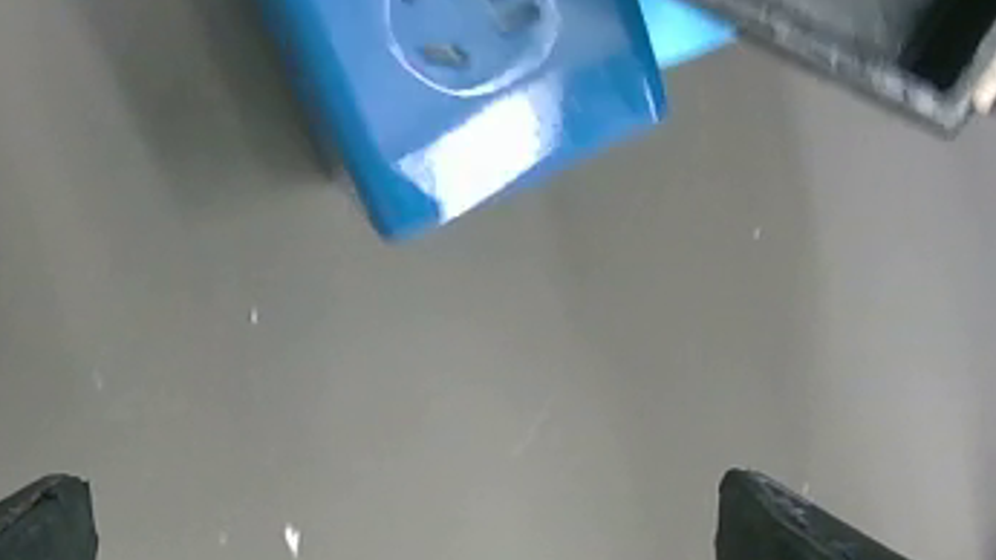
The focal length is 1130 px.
Q: Figure out the distance from the fingertips to the blue adapter near (451, 41). No need to be exact.
A: 0.08 m
